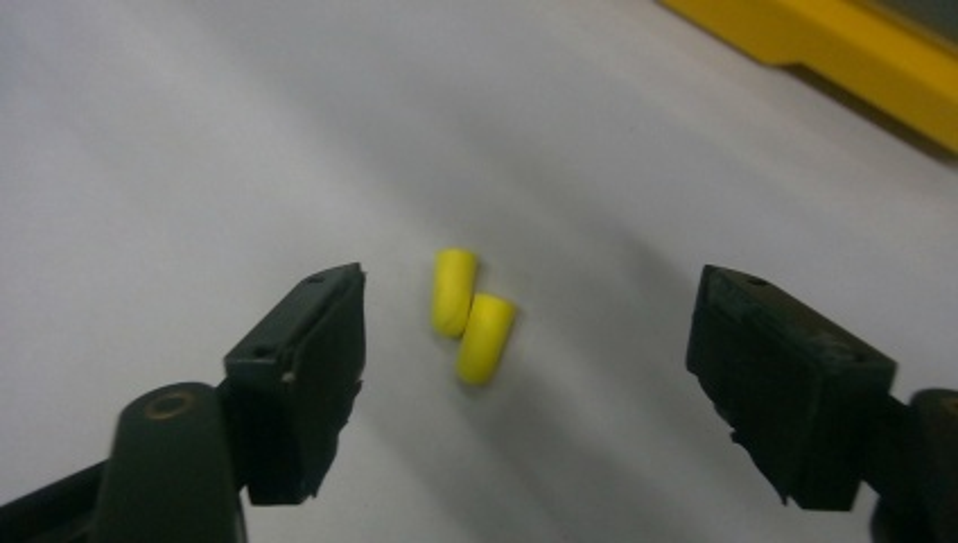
Quick check: is the yellow earplug located at 493,311 too wide for fingers that open to 1 in? Answer yes or no.
Answer: no
To reach the yellow earplug located at 493,311, does the yellow organizer located at 846,39 need to go left or right, judging by the image?
Answer: left
When the yellow organizer located at 846,39 is moved to the yellow earplug located at 493,311, is the motion up or down in the image?
Answer: down
